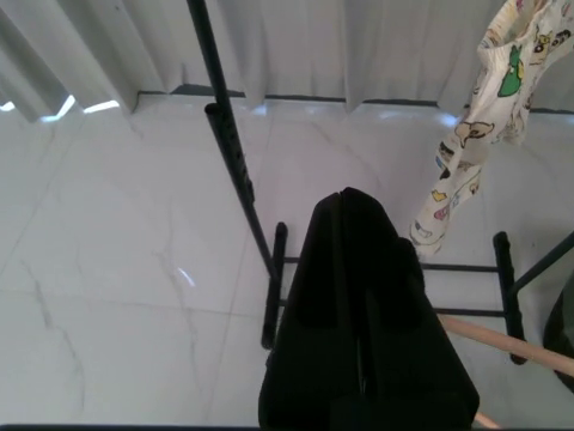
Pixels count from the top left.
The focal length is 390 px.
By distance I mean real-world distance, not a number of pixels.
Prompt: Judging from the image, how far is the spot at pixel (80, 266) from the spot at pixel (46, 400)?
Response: 411mm

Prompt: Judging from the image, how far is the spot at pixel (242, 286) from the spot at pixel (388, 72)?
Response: 976mm

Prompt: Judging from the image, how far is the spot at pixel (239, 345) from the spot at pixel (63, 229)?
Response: 780mm

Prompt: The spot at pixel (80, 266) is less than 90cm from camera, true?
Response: No

